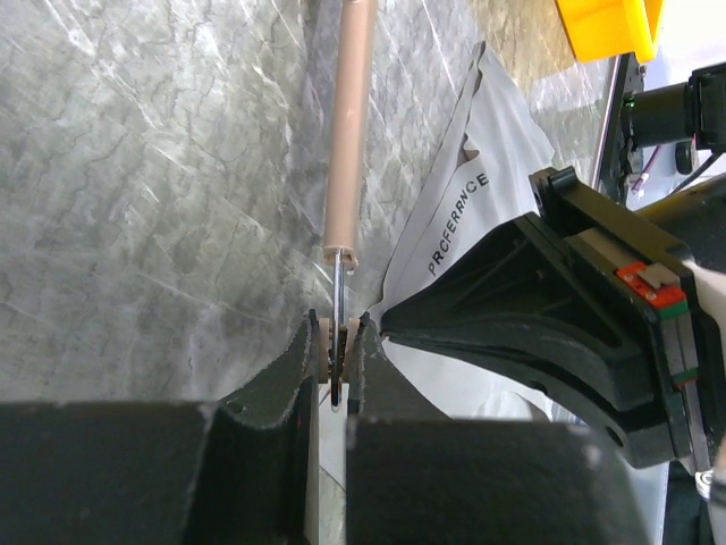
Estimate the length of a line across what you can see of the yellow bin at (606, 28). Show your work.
Physical size ≈ 8.3 cm
Opposite edges: (567, 31), (659, 31)
Size in pixels = 659 − 567 = 92 px
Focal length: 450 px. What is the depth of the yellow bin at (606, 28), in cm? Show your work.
Distance = focal length × physical size / size in pixels = 450 × 8.3 / 92 = 40.6 cm
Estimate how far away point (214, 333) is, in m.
0.159
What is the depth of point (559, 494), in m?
0.030
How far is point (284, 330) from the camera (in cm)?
18.1
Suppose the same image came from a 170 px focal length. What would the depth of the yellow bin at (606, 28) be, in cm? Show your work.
Distance = focal length × physical size / size in pixels = 170 × 8.3 / 92 = 15.3 cm
